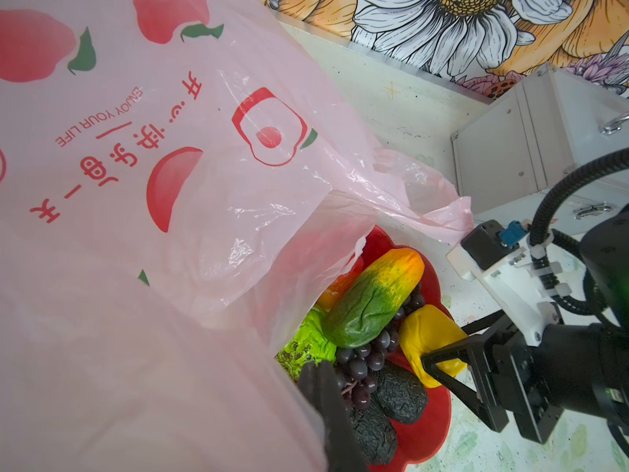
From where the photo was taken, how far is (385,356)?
289 millimetres

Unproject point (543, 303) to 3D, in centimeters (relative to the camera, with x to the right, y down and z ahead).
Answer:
(18.3, 5.1, 21.1)

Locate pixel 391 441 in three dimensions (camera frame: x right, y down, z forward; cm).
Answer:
(7.5, 18.8, 26.4)

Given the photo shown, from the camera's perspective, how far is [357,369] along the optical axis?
25.5cm

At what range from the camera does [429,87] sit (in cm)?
49.5

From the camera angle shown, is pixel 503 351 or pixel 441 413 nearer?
pixel 503 351

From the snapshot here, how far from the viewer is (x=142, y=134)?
0.175 metres

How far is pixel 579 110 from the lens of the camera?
331mm

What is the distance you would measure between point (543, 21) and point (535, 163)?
0.277 metres

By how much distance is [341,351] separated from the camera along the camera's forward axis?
0.268m

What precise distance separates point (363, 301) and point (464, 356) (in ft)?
0.319

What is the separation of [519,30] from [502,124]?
0.196 meters

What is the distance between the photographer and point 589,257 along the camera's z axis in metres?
0.150

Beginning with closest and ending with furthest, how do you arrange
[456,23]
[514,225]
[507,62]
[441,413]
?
[514,225] < [441,413] < [456,23] < [507,62]

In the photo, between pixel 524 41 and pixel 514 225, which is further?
pixel 524 41

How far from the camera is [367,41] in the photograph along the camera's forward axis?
18.86 inches

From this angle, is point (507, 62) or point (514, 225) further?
point (507, 62)

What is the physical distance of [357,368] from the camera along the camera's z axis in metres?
0.255

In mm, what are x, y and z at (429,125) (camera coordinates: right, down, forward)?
(208, -188, 471)

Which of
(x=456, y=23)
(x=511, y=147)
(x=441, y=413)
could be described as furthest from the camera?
(x=456, y=23)

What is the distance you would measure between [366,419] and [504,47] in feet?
2.000

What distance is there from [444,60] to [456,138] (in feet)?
0.517

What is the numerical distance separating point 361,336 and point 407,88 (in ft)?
1.411
